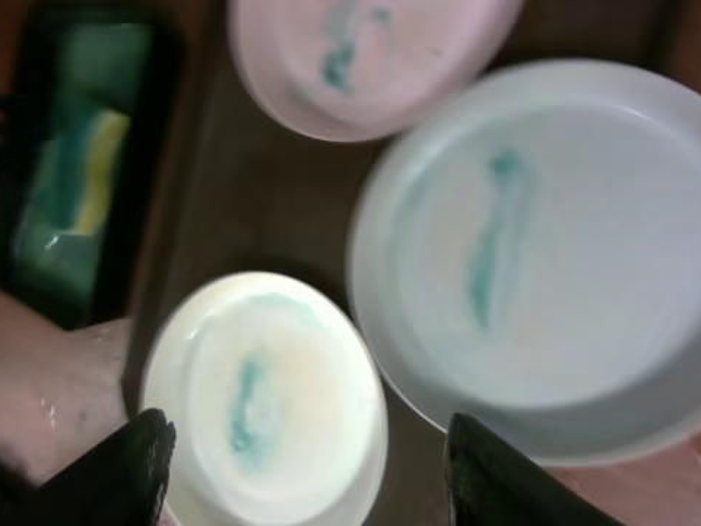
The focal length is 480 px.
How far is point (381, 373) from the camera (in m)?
0.269
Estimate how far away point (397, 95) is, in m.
0.290
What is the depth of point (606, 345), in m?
0.231
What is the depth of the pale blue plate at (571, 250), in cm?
22.9
